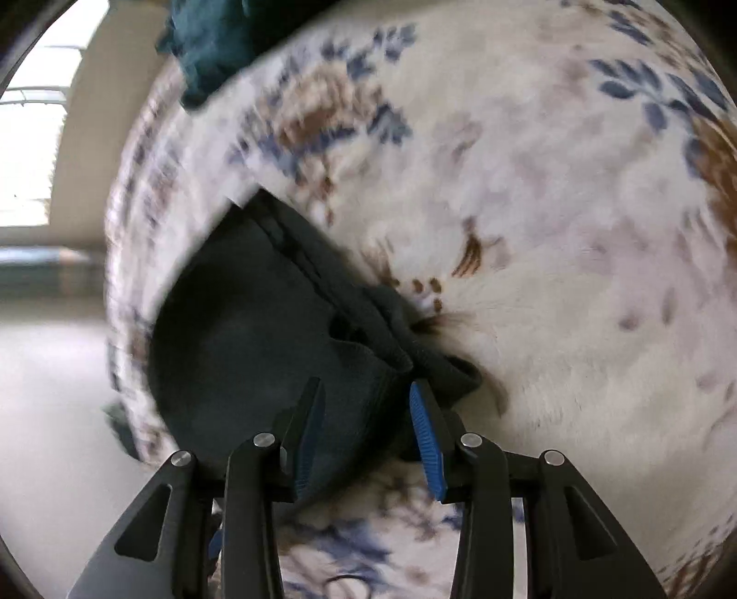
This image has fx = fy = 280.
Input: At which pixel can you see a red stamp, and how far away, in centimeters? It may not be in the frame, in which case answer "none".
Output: none
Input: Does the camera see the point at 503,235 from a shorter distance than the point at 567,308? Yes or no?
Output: no
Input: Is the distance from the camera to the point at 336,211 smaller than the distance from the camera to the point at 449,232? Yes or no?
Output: no
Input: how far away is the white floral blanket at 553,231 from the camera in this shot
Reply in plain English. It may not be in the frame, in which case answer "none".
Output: The camera is 13.1 centimeters from the white floral blanket at 553,231.
